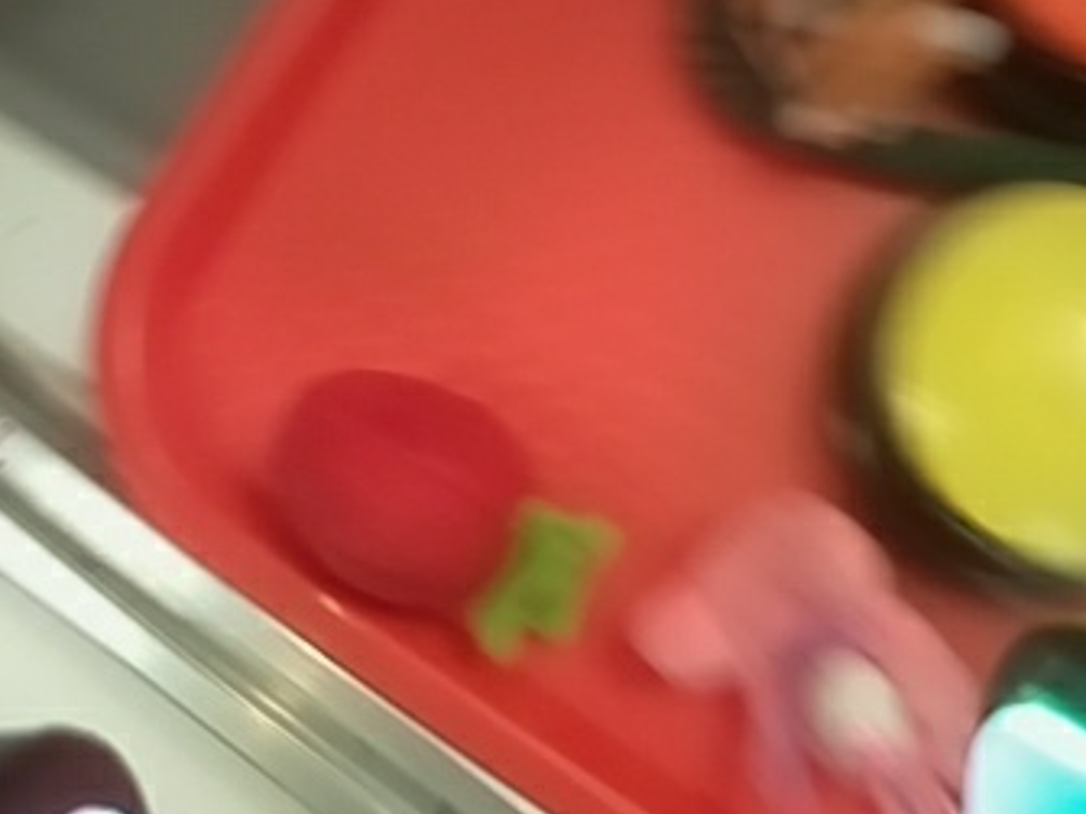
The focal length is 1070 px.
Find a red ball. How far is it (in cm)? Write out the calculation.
Location: (397, 484)
Opposite edges: (276, 437), (508, 537)
Size in the image = √((508 - 276)² + (537 - 437)²) = 253 px
Real size ≈ 5.0 cm
Depth = focal length · real size / size in the image = 1070 · 5.0 / 253 = 21.1 cm
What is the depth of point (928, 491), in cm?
20.2
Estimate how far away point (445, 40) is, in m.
0.25
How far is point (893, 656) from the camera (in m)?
0.20
